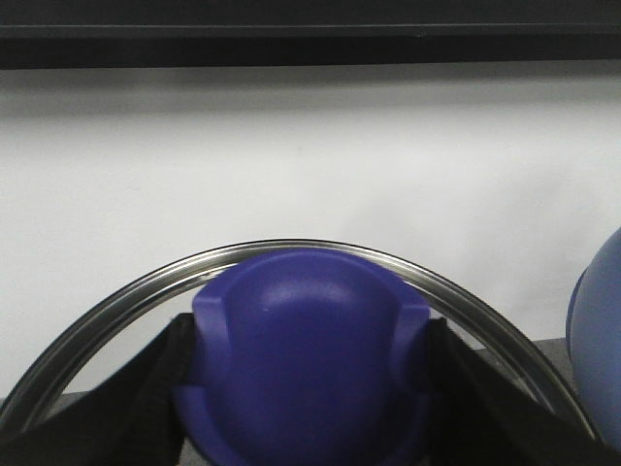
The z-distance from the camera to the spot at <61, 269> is 39 cm.
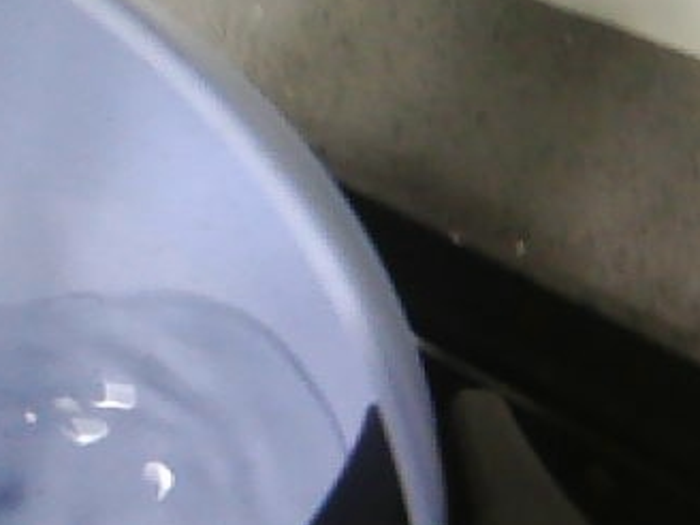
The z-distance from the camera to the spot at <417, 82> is 41 cm.
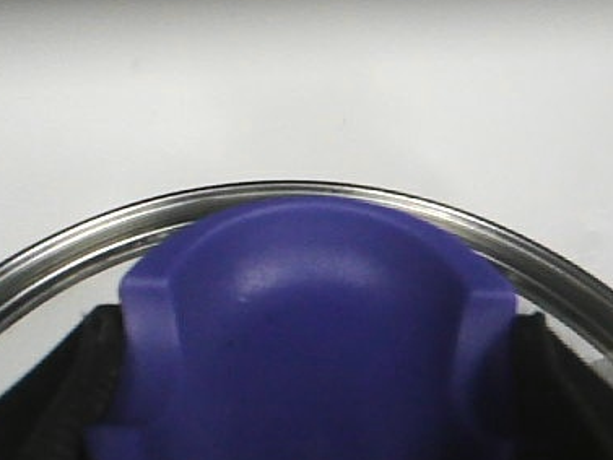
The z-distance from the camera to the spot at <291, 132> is 40 cm.
